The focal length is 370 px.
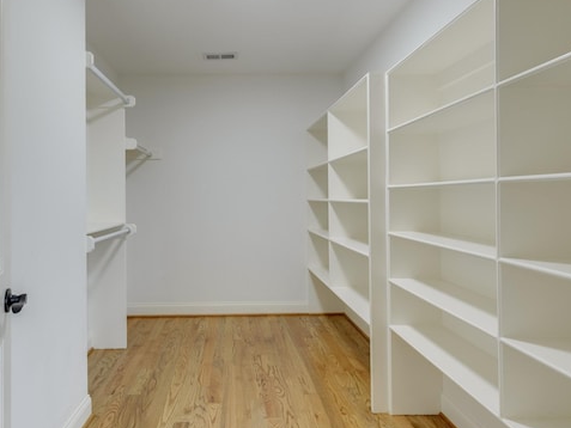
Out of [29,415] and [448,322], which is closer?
[29,415]

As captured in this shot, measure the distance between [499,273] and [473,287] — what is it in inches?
25.9

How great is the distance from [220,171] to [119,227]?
133 cm

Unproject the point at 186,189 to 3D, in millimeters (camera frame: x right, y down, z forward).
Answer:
(-1008, -251, 3620)

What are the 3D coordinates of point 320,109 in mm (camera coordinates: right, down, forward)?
(341, -1068, 3740)

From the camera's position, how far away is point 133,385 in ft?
7.54

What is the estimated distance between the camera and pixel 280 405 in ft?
7.00

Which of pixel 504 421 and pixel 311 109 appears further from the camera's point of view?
pixel 311 109

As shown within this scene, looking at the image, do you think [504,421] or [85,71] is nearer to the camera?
[504,421]

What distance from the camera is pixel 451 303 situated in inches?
64.9

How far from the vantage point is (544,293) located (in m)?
1.24

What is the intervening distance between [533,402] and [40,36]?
2.23m

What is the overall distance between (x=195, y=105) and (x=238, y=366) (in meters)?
2.44

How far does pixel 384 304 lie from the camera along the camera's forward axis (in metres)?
2.11

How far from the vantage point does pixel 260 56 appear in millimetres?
3162

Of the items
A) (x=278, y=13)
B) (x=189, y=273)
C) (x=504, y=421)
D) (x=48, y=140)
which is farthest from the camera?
(x=189, y=273)

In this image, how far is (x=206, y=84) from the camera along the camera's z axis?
3580 mm

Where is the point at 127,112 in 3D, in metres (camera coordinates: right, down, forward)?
(-1.57, -1.01, 3.48)

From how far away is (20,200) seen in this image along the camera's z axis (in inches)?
50.6

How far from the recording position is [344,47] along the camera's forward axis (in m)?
3.08

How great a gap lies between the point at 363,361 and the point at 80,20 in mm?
2796

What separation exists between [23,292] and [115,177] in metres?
1.49

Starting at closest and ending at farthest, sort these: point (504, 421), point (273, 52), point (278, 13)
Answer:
point (504, 421) < point (278, 13) < point (273, 52)
